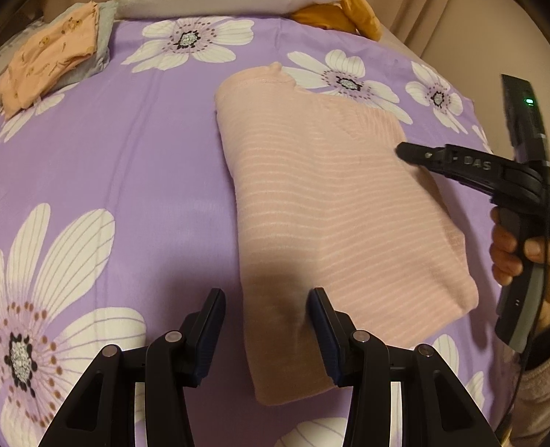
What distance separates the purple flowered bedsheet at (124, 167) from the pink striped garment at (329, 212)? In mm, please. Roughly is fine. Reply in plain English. Straight-line distance, the purple flowered bedsheet at (124, 167) to the pink striped garment at (329, 212): 164 millimetres.
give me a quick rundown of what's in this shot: A pale pink striped garment lies on a purple sheet printed with large white flowers. Black gripper fingers reach in from the bottom, and another black gripper tool with a hand on it is at the right, by the garment's edge. More folded fabric sits in the top left corner, with some orange and pale cloth along the top.
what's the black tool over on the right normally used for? It's a gripper used for grasping and moving objects.
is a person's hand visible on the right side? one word Yes
